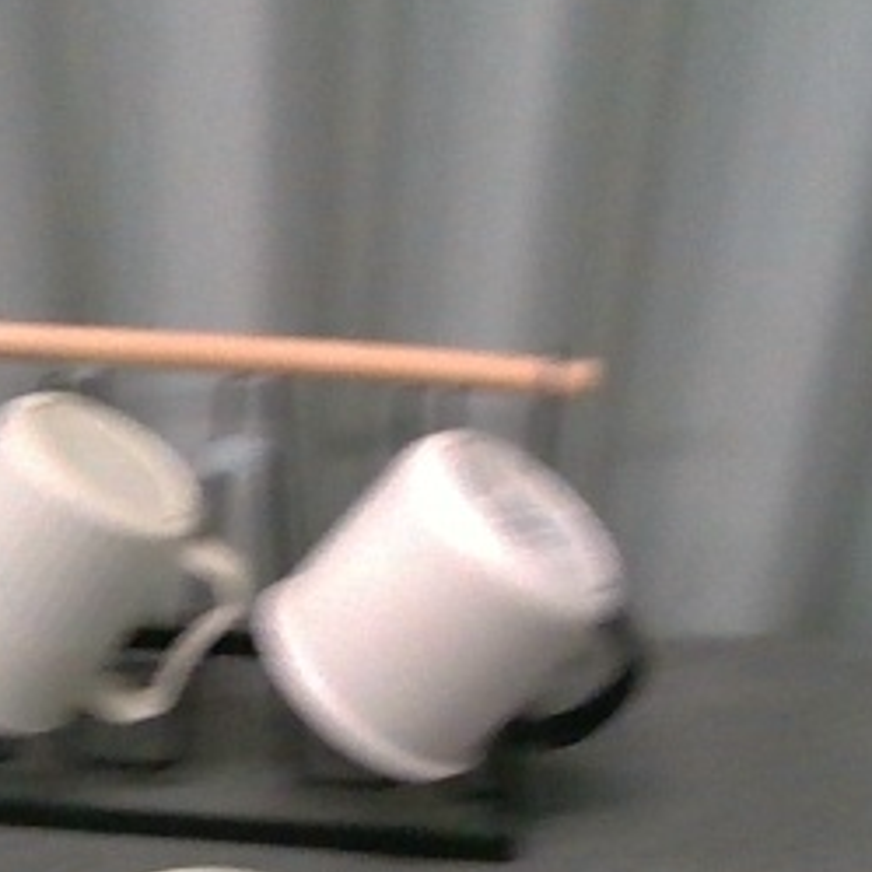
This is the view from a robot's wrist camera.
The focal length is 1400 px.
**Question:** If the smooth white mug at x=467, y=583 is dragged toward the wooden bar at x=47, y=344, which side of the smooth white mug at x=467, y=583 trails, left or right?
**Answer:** right

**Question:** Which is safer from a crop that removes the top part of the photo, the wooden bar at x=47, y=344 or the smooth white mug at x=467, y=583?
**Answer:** the smooth white mug

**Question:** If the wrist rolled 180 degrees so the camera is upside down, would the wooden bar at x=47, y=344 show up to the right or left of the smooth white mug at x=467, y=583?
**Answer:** right

